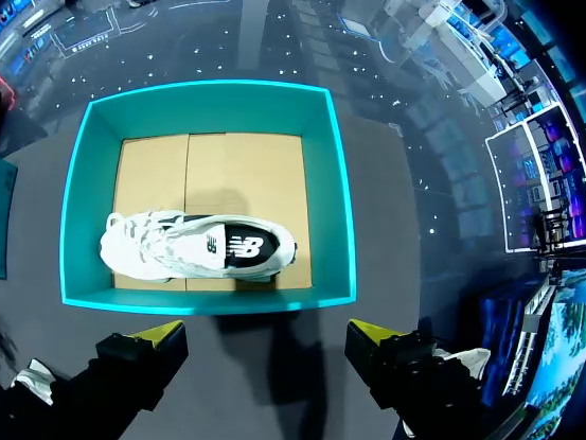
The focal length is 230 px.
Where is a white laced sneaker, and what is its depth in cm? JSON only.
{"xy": [198, 245], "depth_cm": 26.7}
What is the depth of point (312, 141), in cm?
34.2
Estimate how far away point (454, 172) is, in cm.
110.9
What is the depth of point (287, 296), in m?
0.284
